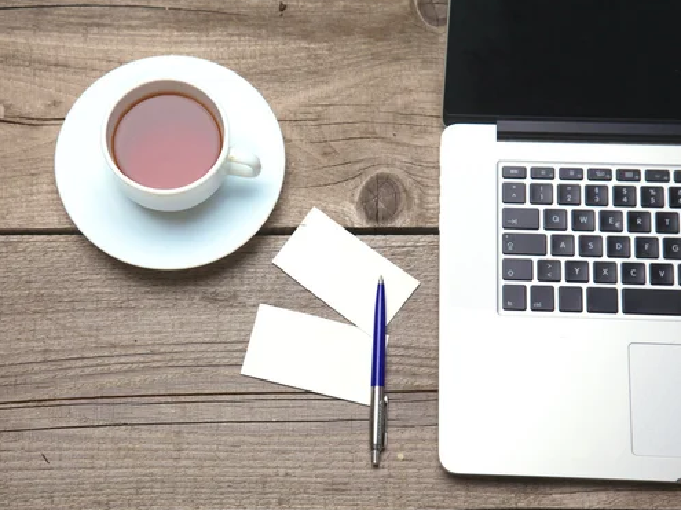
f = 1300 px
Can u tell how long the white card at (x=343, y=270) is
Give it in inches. About 3.5 in.
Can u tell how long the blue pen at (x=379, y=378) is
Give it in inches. About 5.0 in.
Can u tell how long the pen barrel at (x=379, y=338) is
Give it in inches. About 2.7 in.
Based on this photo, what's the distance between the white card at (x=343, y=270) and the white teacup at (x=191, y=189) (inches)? About 4.9 in.
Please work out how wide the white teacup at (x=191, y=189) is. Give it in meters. About 0.084 m.
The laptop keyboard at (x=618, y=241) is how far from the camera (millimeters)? About 862 mm.
